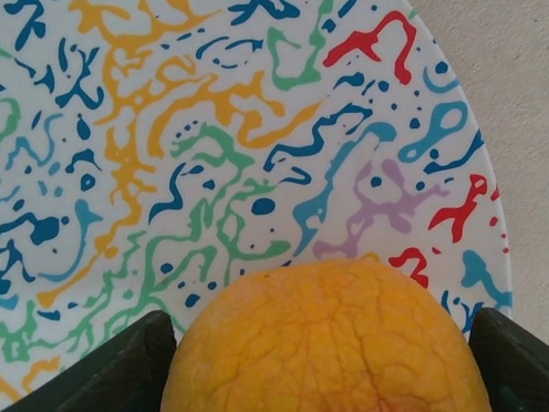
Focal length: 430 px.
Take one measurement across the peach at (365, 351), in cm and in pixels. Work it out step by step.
Physical size: about 5.5 cm
Edges: (176, 351), (470, 351)
Apparent size = 470 - 176 = 294 px
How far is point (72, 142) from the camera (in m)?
0.11
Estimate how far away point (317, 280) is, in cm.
8.5
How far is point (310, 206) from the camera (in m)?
0.12
